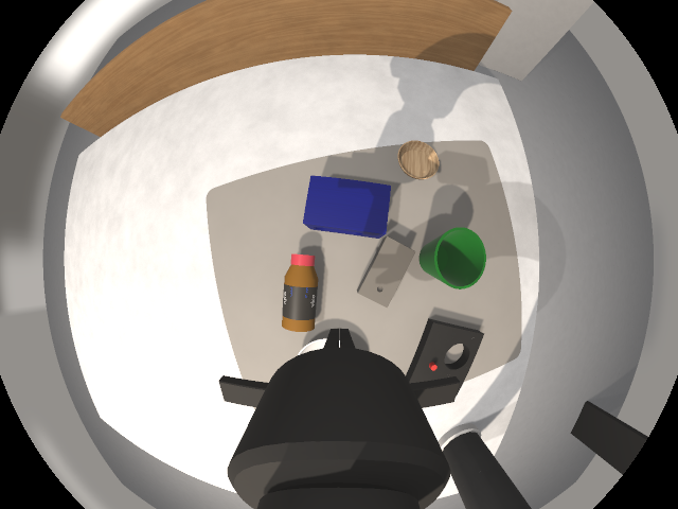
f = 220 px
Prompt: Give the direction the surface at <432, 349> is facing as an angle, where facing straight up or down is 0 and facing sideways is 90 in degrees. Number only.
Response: 0

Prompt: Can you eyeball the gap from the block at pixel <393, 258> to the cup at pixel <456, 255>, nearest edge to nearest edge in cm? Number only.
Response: 1.1

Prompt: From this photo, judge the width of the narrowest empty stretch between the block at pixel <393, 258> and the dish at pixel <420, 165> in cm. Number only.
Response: 9.1

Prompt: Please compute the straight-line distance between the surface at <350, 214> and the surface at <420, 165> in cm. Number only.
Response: 14.3

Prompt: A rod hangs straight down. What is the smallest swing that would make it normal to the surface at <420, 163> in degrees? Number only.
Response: 0

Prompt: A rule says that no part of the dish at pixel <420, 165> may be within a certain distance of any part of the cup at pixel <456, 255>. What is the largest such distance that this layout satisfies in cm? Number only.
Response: 8.2

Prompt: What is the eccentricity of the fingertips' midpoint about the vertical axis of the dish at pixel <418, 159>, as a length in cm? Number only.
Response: 22.1

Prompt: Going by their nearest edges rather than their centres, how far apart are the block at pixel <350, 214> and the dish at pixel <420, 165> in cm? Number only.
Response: 4.3

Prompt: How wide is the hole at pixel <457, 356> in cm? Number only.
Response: 4.2

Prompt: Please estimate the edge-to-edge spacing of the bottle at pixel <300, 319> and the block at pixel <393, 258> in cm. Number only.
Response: 5.0

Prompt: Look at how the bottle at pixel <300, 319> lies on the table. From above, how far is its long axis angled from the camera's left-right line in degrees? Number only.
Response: 85

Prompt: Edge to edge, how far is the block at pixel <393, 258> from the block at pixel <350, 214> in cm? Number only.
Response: 0.5

